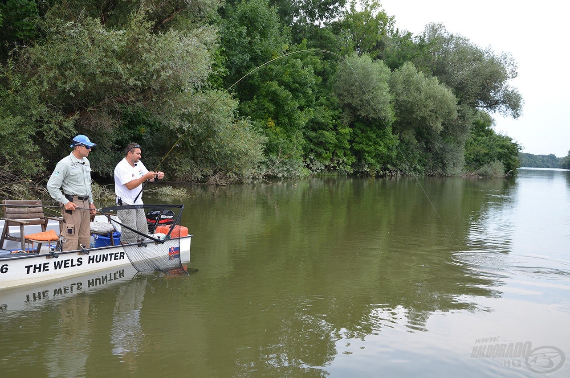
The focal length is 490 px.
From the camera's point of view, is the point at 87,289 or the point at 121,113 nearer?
the point at 87,289

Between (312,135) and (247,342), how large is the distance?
35220 millimetres

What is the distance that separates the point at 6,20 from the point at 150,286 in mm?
11966

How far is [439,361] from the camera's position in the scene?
5051 mm

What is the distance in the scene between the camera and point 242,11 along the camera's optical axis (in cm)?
3147

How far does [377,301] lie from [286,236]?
487 centimetres

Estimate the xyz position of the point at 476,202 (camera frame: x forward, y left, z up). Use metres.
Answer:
(22.30, -8.73, -0.60)

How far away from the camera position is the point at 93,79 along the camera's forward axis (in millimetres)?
15242

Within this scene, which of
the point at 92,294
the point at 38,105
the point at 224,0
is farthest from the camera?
the point at 224,0

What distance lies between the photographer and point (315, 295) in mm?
7086

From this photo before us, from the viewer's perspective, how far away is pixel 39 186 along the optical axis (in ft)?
46.5

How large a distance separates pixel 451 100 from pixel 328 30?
1253 cm

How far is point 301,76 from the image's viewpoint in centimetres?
3453

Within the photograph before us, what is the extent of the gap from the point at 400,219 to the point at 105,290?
10543 mm

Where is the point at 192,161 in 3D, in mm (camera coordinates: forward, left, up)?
(23031, 4358, 1292)

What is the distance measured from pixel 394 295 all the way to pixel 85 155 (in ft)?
16.3

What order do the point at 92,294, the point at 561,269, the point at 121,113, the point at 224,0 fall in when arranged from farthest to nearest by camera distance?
the point at 224,0 → the point at 121,113 → the point at 561,269 → the point at 92,294

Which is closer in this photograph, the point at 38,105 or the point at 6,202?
the point at 6,202

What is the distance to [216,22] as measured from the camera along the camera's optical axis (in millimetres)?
28922

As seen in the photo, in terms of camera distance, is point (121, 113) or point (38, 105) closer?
point (38, 105)

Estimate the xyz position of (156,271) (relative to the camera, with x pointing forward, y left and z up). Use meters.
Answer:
(8.19, 2.15, -1.38)

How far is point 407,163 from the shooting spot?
46.8 meters

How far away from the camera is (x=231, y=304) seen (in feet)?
21.3
